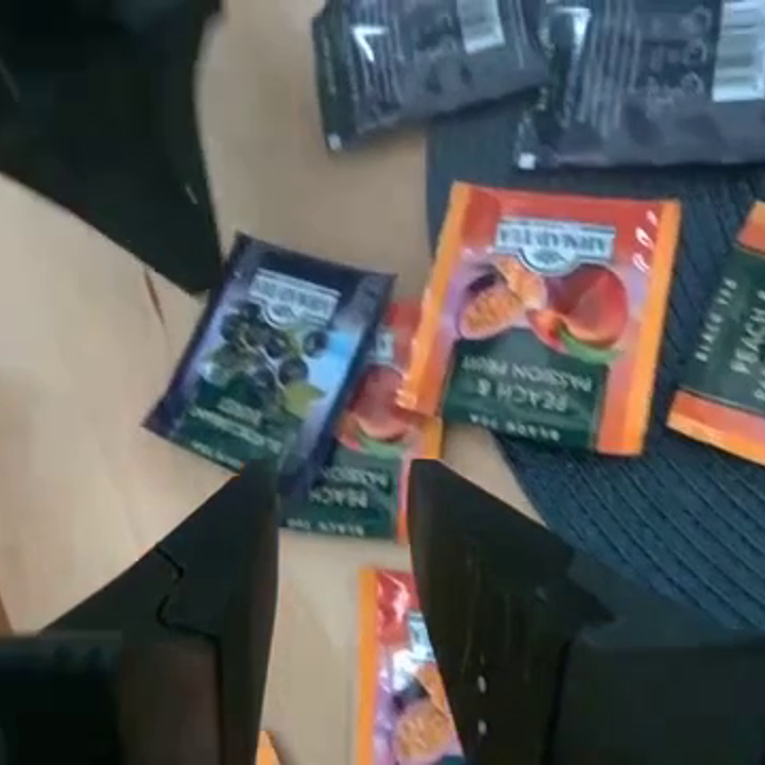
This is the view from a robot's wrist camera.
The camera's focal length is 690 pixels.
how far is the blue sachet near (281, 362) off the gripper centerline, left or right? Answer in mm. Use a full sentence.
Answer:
The side offset from the fingertips to the blue sachet near (281, 362) works out to 13 mm left.
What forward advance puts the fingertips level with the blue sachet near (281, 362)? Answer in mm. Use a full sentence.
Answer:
To be level with the blue sachet near (281, 362), the gripper must still advance 114 mm.
